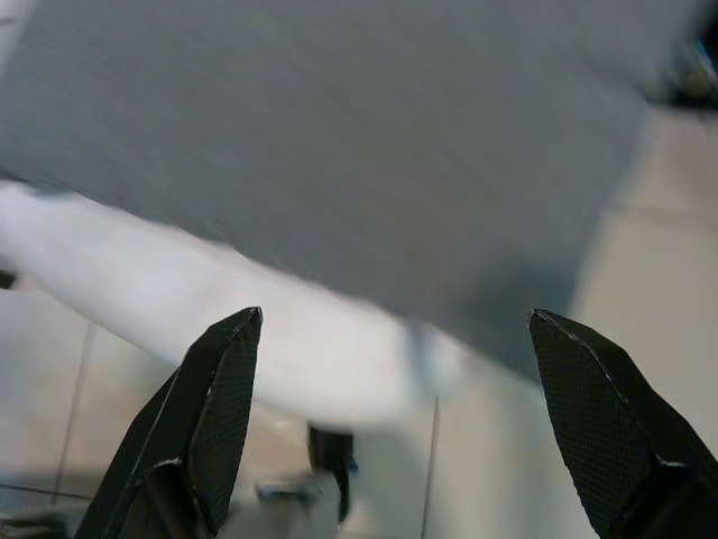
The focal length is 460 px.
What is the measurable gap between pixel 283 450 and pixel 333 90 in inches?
24.39

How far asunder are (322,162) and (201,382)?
8.46 inches

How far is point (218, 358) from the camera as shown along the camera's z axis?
83 millimetres

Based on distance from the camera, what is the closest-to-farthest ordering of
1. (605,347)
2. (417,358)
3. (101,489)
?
(101,489)
(605,347)
(417,358)

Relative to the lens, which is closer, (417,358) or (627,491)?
(627,491)

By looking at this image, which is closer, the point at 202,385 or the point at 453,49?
the point at 202,385

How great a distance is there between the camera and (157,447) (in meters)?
0.066

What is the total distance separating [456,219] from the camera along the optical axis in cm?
27.1

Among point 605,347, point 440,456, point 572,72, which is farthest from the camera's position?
point 440,456

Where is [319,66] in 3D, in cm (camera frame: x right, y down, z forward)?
(-2.6, -12.3, 28.0)

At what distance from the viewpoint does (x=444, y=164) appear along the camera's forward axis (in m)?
0.270

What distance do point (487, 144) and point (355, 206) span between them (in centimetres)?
8.7

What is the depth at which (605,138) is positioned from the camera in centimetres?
27.1

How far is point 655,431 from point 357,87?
252 mm

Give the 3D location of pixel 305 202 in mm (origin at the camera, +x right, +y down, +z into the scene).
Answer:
(-33, -38, 277)

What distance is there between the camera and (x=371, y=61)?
278 millimetres

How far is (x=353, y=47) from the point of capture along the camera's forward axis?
0.280 metres

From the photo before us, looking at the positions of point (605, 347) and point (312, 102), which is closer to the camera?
point (605, 347)

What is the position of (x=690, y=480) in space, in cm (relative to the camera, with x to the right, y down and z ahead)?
(4.7, 3.1, 6.4)

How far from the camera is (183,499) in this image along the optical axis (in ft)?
0.228

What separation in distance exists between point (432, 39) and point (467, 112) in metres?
0.051

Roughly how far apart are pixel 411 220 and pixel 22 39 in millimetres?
285

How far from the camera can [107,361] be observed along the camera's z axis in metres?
0.802
